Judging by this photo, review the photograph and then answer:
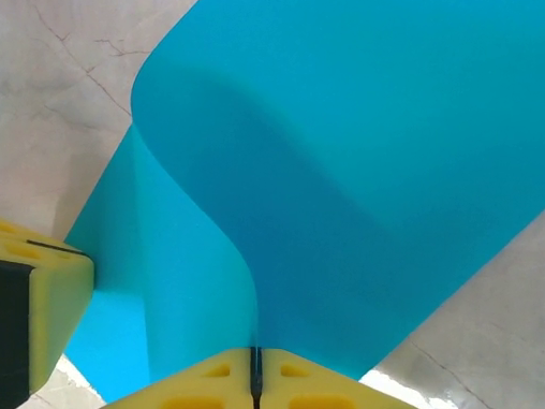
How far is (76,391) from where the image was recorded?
0.486 ft

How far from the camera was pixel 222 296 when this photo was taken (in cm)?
12.3

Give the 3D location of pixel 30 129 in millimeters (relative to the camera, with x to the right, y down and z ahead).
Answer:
(-84, -26, 142)

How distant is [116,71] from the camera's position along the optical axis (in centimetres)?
12.7

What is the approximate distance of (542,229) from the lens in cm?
9.4

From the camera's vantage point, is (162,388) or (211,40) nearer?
(162,388)

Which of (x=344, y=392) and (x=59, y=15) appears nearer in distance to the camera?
(x=344, y=392)

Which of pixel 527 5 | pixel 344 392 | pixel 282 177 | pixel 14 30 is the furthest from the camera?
pixel 14 30

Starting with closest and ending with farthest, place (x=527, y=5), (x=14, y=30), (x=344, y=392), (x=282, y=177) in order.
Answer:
(x=344, y=392) < (x=527, y=5) < (x=282, y=177) < (x=14, y=30)

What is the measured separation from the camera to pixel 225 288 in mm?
122

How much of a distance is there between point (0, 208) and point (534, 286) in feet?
0.558

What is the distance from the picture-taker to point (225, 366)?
0.261 feet

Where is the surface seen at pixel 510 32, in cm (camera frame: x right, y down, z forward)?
(5.0, -3.6, 9.2)

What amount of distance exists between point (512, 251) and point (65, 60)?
13.8cm

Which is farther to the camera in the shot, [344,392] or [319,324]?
[319,324]

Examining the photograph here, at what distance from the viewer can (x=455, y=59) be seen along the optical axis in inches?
3.77

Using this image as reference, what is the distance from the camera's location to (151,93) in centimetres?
12.3

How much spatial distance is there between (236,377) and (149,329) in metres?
0.068

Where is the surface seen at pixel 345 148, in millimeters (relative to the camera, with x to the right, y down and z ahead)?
(18, -14, 106)

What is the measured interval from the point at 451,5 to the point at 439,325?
0.241 ft

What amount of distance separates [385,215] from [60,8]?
0.390 ft

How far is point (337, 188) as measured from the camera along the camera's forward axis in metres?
0.108

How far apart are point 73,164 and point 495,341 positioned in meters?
0.132
